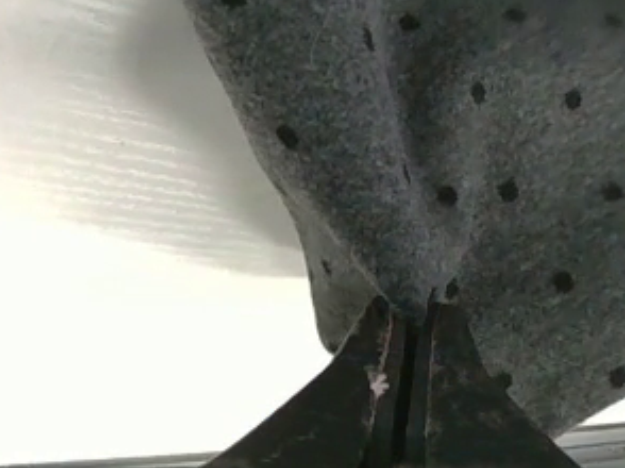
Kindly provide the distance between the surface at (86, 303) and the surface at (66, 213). 0.030 meters.
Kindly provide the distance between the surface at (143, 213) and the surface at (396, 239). 0.098 meters.
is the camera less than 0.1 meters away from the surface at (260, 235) No.
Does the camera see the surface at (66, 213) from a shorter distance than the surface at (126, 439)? Yes.
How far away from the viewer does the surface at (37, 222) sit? 0.211 meters.
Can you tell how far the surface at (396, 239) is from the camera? 0.140 meters.
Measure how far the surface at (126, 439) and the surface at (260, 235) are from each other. 0.082 meters.
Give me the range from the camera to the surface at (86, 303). 0.232 meters.
